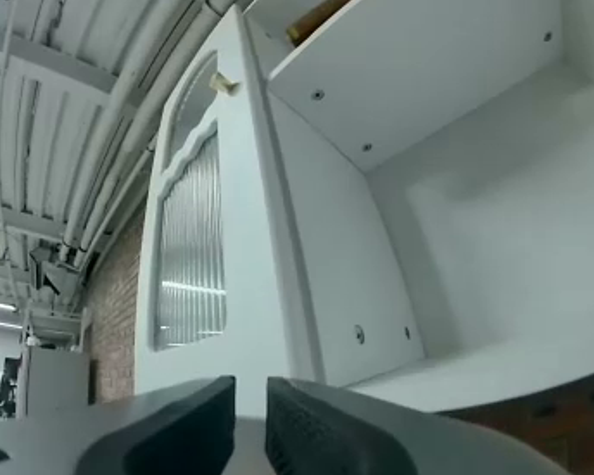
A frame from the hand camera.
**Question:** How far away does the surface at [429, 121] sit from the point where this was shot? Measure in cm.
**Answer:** I'd say 36.3cm.

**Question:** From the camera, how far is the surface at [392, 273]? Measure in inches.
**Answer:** Maybe 13.0in.

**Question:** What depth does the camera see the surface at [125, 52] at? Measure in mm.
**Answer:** 1136mm, roughly.

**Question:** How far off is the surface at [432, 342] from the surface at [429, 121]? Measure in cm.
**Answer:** It comes to 30.8cm.

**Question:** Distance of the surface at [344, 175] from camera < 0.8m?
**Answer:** Yes

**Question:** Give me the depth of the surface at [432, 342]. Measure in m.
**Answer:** Approximately 0.309m.

